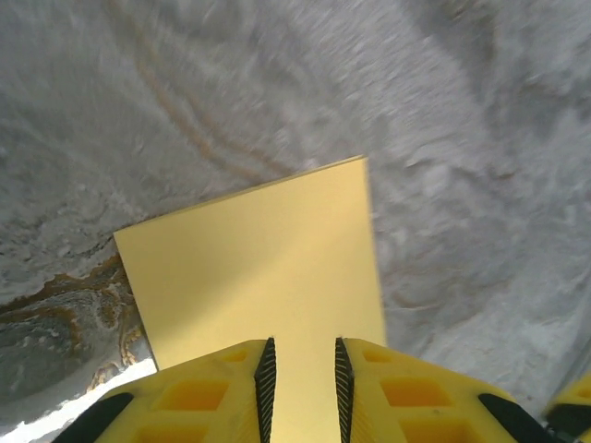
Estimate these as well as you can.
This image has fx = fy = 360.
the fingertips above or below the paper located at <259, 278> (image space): Below.
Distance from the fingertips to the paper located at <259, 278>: 3.7 cm.
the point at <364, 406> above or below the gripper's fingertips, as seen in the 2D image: Below.
